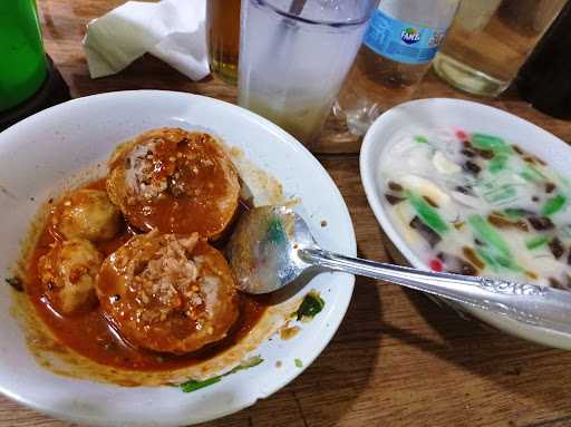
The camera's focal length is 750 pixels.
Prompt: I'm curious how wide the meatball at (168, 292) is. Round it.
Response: Close to 0.07 m.

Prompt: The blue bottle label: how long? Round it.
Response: 0.05 m or so.

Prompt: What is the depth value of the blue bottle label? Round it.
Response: Close to 0.54 m.

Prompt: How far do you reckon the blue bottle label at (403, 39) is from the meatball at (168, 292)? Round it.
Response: Around 0.25 m.

